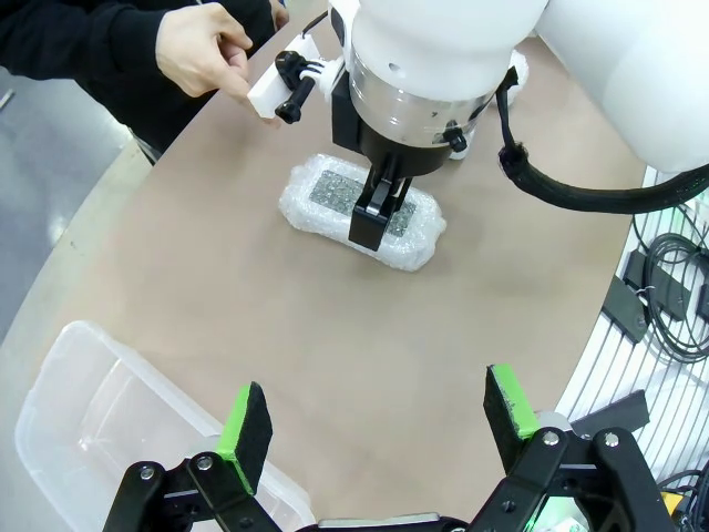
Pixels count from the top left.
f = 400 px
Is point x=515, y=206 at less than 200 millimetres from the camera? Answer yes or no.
No.

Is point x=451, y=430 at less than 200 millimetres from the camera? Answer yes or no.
No.

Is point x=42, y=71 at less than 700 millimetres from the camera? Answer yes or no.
Yes.

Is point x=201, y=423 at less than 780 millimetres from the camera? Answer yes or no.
Yes.

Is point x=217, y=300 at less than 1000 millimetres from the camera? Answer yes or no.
Yes.

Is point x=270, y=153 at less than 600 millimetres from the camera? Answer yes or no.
Yes.

